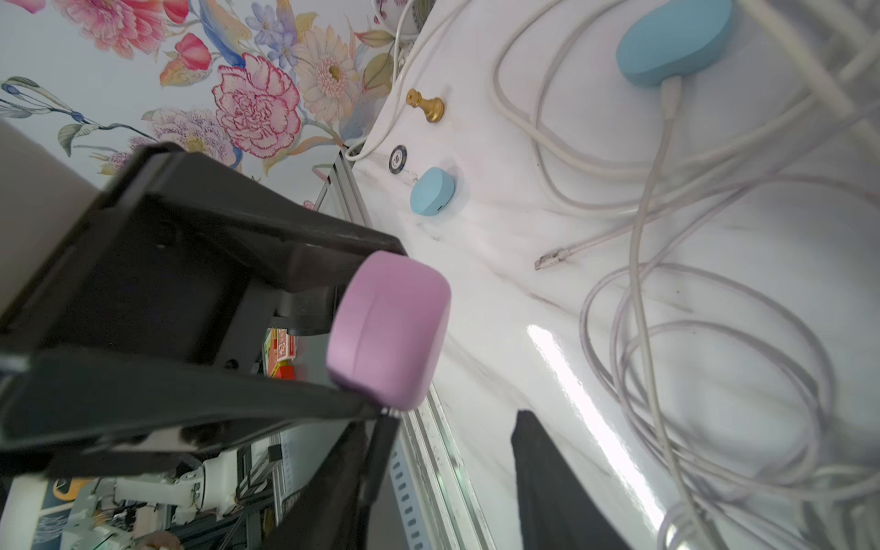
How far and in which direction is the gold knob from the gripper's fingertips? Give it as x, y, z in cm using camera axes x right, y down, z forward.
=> (0.3, -23.4, 28.8)
